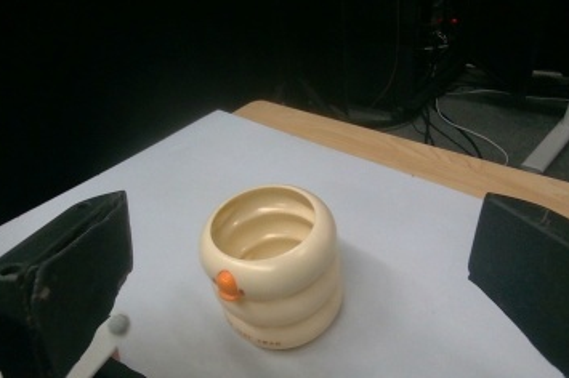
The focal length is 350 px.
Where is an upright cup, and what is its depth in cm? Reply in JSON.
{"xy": [271, 261], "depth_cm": 22.2}
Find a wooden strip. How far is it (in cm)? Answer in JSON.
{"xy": [420, 154], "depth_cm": 47.5}
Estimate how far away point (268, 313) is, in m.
0.24
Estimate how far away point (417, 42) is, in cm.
148.0
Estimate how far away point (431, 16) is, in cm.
167.1
